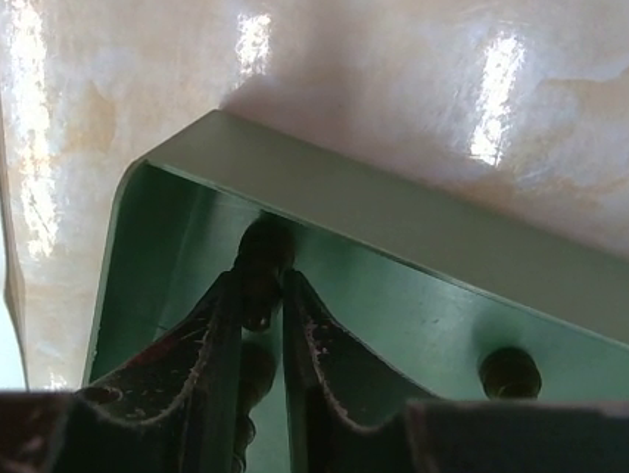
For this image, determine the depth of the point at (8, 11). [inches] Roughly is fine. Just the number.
6

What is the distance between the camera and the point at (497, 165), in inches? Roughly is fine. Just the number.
6

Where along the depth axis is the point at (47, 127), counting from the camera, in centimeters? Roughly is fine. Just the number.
16

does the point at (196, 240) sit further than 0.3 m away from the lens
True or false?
False

